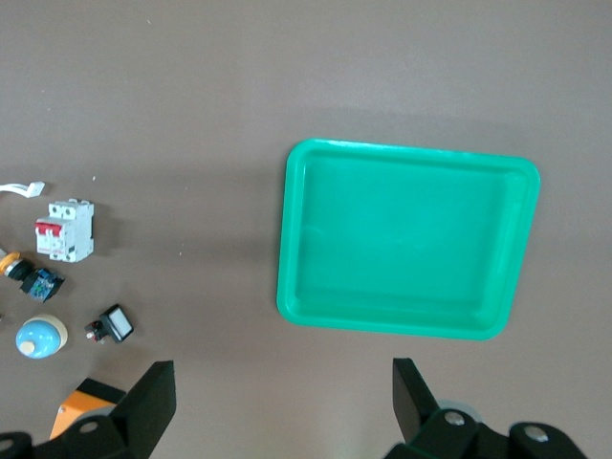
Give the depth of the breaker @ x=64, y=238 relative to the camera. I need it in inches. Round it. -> Depth: 19 inches.
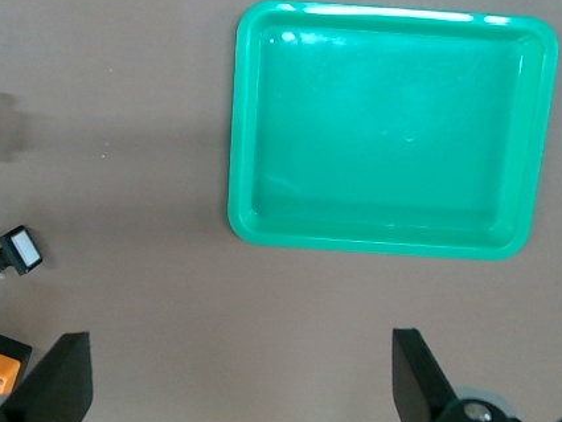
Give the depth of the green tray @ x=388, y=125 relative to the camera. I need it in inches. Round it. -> Depth: 22 inches.
